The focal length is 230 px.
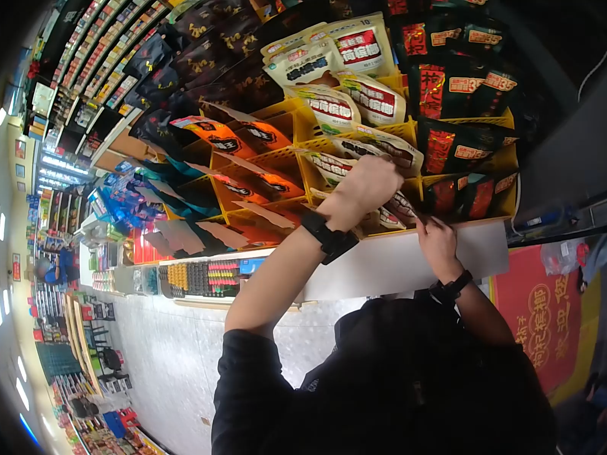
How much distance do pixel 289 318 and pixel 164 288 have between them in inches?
37.62

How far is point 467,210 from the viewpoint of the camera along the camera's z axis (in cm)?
44.9

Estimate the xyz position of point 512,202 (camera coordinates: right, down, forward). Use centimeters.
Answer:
(50.5, -6.4, 39.6)

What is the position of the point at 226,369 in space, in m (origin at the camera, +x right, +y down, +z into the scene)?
(-0.103, 0.179, 0.247)

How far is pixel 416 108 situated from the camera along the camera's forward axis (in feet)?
1.28

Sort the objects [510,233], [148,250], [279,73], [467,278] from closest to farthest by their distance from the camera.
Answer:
1. [467,278]
2. [279,73]
3. [148,250]
4. [510,233]

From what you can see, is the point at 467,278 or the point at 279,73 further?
the point at 279,73

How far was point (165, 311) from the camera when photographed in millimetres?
2209

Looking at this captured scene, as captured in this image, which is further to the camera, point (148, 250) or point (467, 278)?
point (148, 250)

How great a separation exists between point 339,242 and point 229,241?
0.867 ft

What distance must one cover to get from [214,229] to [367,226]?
1.227ft

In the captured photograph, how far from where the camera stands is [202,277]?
693mm

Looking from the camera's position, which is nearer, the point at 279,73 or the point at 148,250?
the point at 279,73

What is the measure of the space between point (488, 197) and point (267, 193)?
551 mm

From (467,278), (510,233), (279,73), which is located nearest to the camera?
(467,278)

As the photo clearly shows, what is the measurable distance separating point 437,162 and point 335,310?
4.085 feet

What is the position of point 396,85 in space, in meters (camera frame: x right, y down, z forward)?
(0.197, -0.317, 0.418)

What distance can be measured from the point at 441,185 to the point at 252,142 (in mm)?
490

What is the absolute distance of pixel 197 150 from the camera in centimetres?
62.0

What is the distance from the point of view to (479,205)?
1.361 feet

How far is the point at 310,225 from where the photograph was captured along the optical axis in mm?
308

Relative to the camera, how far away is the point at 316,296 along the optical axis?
636mm

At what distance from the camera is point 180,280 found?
0.73m
